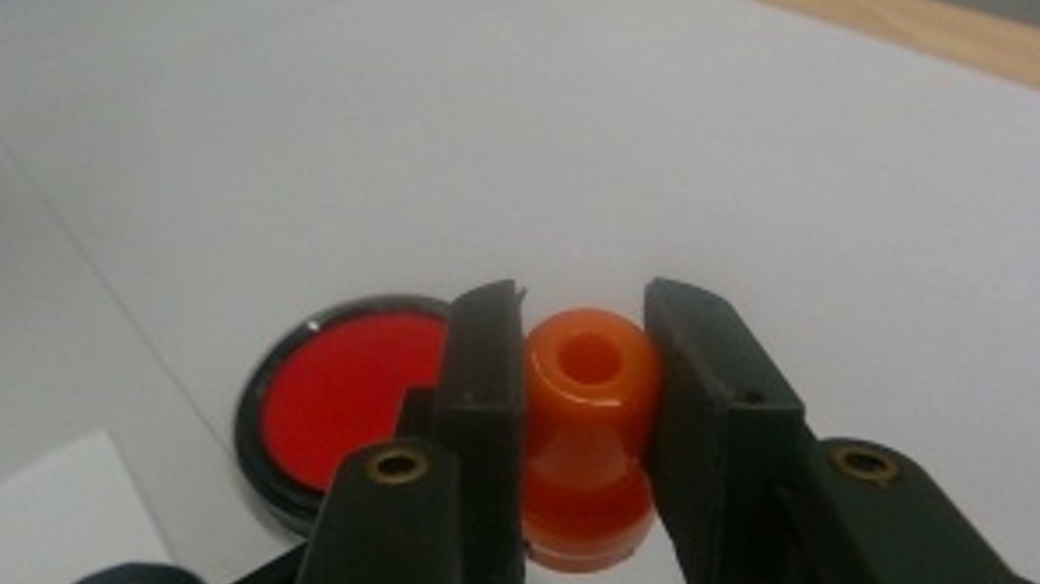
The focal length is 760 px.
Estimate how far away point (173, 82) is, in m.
0.332
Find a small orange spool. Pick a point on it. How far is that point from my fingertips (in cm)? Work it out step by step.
Where the fingertips would meet: pixel (577, 347), depth ≈ 11.2 cm
Small orange spool: pixel (593, 368), depth ≈ 9.7 cm
Ahead = object depth - fingertip depth = 9.7 - 11.2 = -1.5 cm
Right of the fingertips ≈ 0.1 cm
Down from the fingertips ≈ 0.2 cm
Total distance = √(ahead² + right² + down²) = √((-1.5)² + 0.1² + 0.2²) = 1.5 cm
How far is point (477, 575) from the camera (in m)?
0.076
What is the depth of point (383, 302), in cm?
20.5
